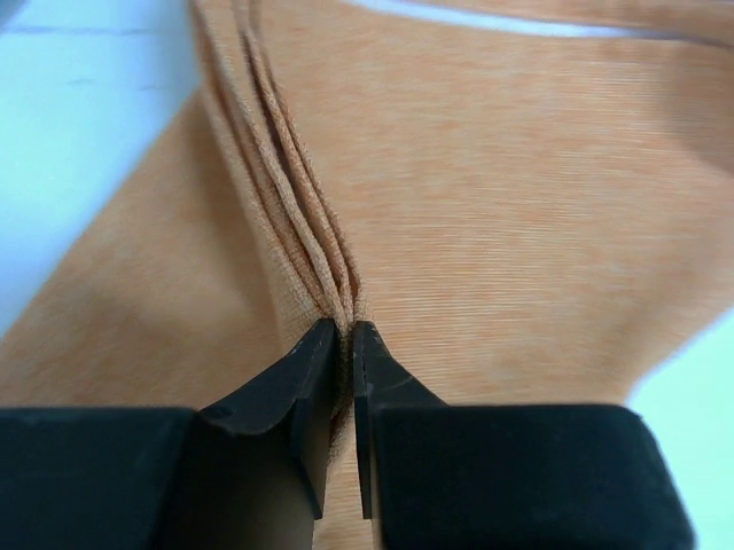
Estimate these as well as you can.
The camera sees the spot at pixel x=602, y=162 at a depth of 21.9 cm.
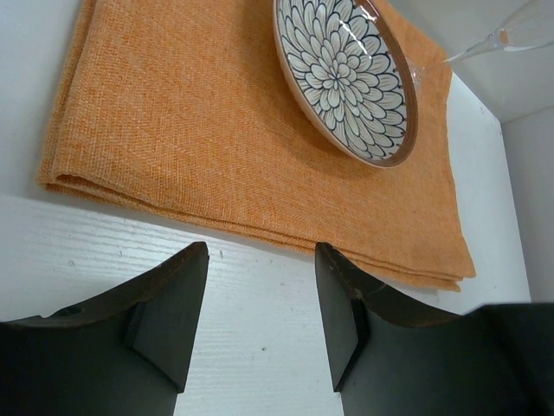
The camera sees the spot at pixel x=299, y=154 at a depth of 28.8 cm.
